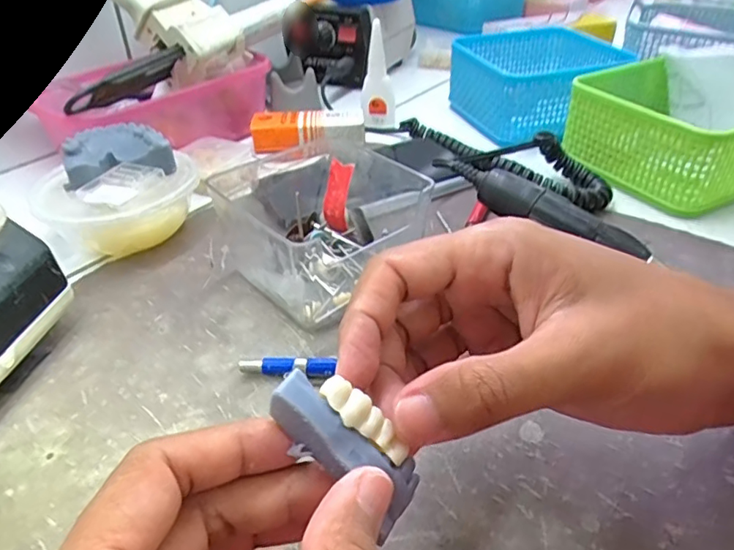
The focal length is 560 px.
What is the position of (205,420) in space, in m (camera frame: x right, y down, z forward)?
(-0.075, 0.067, 0.260)

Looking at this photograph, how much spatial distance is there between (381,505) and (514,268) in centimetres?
8.3

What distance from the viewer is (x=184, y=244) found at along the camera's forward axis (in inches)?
14.72

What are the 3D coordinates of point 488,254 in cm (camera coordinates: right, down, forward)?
(3.9, -0.7, 18.3)

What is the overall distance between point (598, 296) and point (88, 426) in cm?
22.3

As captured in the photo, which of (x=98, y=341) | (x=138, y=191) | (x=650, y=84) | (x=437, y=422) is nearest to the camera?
(x=437, y=422)

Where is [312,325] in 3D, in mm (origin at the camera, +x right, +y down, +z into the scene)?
(-29, 27, 300)

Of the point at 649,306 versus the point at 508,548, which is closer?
the point at 649,306

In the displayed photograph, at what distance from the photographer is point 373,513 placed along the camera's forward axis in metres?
0.144

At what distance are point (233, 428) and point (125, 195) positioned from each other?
238 millimetres

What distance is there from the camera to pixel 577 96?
1.402 feet

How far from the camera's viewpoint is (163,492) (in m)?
0.134

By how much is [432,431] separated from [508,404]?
0.023m

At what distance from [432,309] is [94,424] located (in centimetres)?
16.8

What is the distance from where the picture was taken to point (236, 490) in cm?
15.2

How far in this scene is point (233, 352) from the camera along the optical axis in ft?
0.961

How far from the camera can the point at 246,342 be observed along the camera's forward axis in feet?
0.981

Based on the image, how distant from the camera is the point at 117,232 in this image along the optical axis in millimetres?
342

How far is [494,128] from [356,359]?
37.8cm

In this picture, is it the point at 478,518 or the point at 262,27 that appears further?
the point at 262,27

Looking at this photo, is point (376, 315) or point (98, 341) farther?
point (98, 341)

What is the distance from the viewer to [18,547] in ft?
0.699

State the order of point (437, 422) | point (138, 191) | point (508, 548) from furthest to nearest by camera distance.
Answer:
point (138, 191), point (508, 548), point (437, 422)
